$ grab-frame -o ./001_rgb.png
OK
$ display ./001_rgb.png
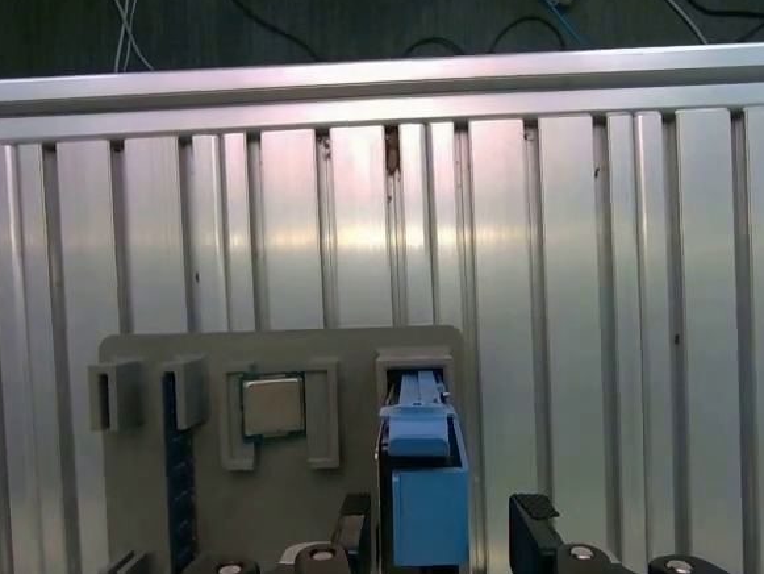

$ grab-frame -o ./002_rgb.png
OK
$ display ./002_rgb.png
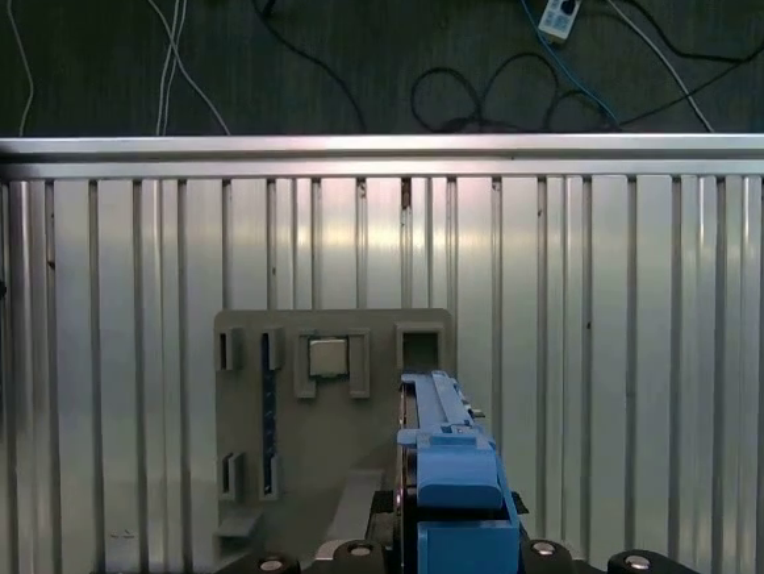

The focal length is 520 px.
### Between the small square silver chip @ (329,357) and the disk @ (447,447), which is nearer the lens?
the disk

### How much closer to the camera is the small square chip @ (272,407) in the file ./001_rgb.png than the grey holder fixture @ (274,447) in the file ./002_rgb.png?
6.6 inches

